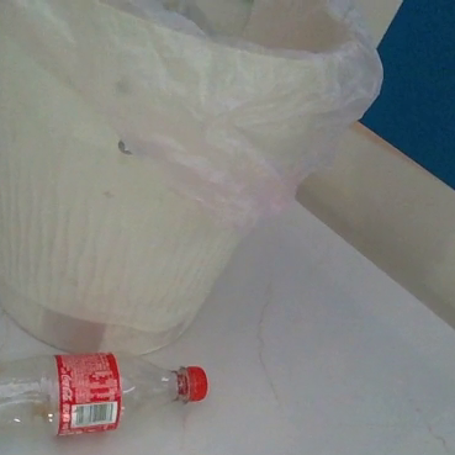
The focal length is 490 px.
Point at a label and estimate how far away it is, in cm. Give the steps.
Position in the image: (89, 379)
Endpoints: (88, 354), (90, 432)
Size in pixels = sqrt((90 - 88)**2 + (432 - 354)**2) = 78 px
True size ~ 5.8 cm
Distance from the camera = focal length * true size / size in pixels = 490 * 5.8 / 78 = 36.4 cm
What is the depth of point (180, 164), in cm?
26.2
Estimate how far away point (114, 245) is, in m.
0.332
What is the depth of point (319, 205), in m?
0.811
